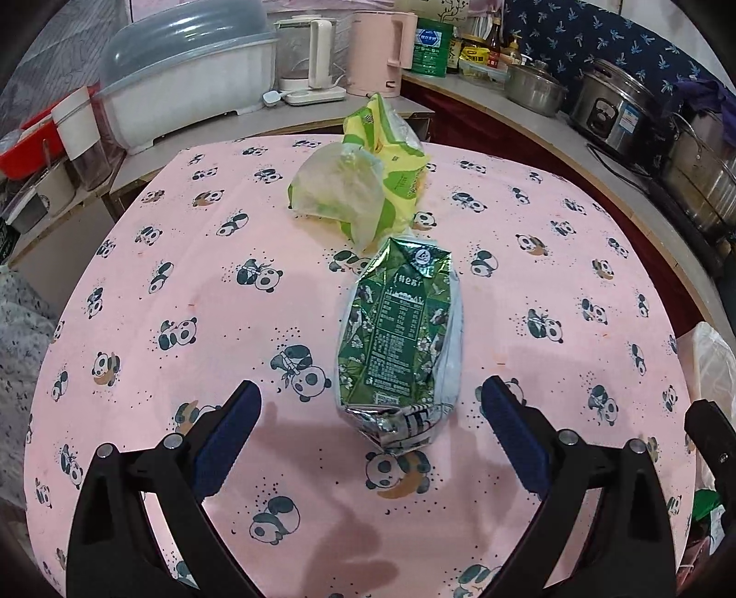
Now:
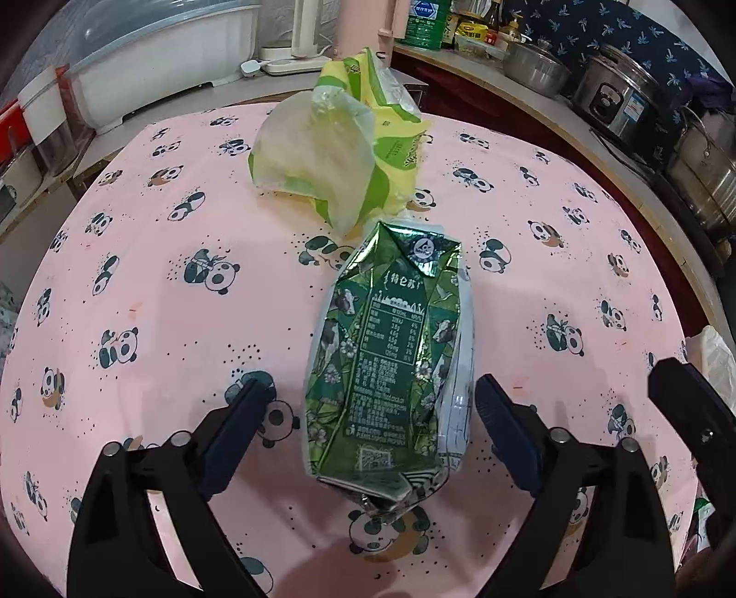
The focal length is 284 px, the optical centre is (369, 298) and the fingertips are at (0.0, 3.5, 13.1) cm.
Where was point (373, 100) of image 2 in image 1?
[384, 139]
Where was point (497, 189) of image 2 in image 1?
[490, 209]
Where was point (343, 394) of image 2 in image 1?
[364, 356]
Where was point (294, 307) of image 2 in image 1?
[326, 301]
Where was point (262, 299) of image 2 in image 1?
[301, 296]
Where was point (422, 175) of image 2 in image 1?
[425, 200]
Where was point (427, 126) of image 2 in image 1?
[429, 159]
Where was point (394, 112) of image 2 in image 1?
[401, 148]
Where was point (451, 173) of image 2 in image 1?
[450, 197]
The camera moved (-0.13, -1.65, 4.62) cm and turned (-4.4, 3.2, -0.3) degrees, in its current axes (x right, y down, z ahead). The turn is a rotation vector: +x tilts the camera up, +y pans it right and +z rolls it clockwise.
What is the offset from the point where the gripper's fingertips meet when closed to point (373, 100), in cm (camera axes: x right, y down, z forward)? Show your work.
Same point in image 1: (384, 139)
Lens distortion: too large to triangulate
Estimated depth ≈ 17.3 cm
Right of the camera ≈ 0.3 cm
Down from the camera ≈ -14.6 cm
From the fingertips = (right, down, depth) − fingertips = (0.3, -14.6, 17.3) − (0.0, 3.5, 13.1) = (0.3, -18.1, 4.2) cm
Is that point where the fingertips would close? no
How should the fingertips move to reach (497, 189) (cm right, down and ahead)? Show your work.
Same point in image 1: (490, 209)
Lens distortion: too large to triangulate
Estimated depth ≈ 21.7 cm
Right of the camera ≈ 11.2 cm
Down from the camera ≈ -9.5 cm
From the fingertips = (right, down, depth) − fingertips = (11.2, -9.5, 21.7) − (0.0, 3.5, 13.1) = (11.2, -13.0, 8.6) cm
Is that point where the fingertips would close? no
